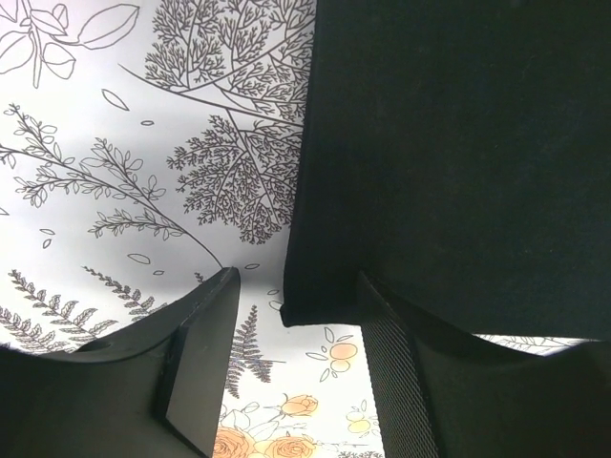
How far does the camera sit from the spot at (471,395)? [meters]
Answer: Roughly 0.051m.
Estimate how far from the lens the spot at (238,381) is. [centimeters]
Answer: Roughly 18.2cm.
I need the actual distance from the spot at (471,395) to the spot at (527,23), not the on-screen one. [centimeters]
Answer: Roughly 10.9cm.
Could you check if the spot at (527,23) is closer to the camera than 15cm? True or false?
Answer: True.
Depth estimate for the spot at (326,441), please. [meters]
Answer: Roughly 0.211m.
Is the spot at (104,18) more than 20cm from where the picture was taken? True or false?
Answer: False.
